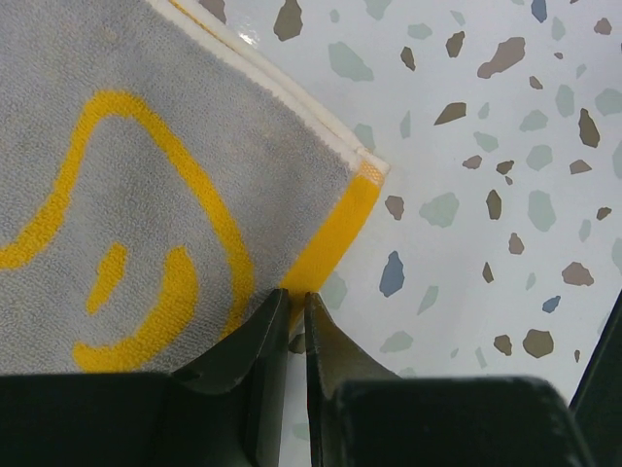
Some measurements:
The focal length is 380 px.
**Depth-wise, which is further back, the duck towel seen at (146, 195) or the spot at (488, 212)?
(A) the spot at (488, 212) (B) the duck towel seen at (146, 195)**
A

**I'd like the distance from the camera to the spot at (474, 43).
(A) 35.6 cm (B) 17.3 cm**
B

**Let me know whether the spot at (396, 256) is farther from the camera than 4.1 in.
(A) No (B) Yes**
B

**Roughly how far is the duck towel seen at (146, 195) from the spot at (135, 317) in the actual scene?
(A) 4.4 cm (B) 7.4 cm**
A

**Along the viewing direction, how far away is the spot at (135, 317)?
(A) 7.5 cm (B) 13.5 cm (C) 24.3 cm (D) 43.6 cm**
B

